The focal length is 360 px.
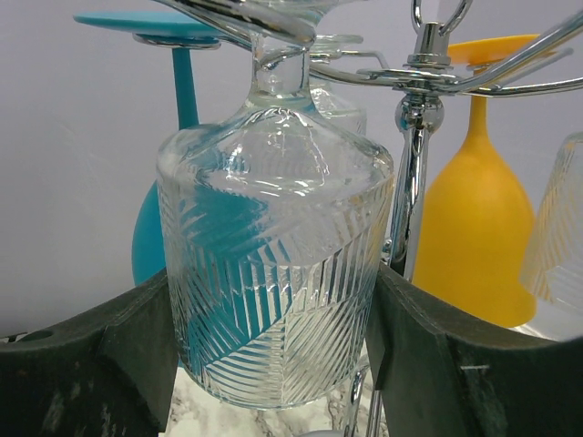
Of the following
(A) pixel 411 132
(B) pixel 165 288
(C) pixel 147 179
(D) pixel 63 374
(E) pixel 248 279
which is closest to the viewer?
(D) pixel 63 374

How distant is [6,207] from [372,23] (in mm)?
560

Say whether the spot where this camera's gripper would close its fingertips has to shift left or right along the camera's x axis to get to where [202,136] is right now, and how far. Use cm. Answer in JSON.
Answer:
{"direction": "left", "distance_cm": 1.9}

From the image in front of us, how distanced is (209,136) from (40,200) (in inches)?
17.49

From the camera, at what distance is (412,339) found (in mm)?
91

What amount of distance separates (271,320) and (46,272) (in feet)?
1.610

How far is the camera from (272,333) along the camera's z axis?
96mm

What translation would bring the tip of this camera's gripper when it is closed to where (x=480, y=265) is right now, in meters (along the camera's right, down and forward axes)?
(0.117, 0.007, 0.062)

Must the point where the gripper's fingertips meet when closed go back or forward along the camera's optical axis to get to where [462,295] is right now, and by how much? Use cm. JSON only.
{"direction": "forward", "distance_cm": 7.0}

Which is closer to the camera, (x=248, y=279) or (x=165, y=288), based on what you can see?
(x=248, y=279)

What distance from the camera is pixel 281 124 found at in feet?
0.302

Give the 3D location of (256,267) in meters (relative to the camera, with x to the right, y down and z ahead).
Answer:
(-0.009, 0.011, 0.089)

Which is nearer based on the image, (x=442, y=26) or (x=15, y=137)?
(x=442, y=26)

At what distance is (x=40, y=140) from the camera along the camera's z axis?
1.346 feet

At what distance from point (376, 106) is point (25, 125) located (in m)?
0.500

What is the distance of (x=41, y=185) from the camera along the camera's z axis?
1.399ft

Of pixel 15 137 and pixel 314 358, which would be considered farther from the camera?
pixel 15 137

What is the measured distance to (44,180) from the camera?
426 mm

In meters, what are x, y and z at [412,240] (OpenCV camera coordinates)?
(0.049, 0.008, 0.148)

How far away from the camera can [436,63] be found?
13.1cm

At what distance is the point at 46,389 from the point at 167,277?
62 millimetres

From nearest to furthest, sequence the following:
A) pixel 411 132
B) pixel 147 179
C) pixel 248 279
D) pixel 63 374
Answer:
pixel 63 374
pixel 248 279
pixel 411 132
pixel 147 179

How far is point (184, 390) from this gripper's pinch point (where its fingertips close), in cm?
30.2

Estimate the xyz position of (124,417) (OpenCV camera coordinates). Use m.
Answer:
(-0.042, 0.049, 0.087)

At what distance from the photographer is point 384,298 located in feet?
0.374

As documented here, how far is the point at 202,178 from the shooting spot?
86mm

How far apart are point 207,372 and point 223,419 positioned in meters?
0.293
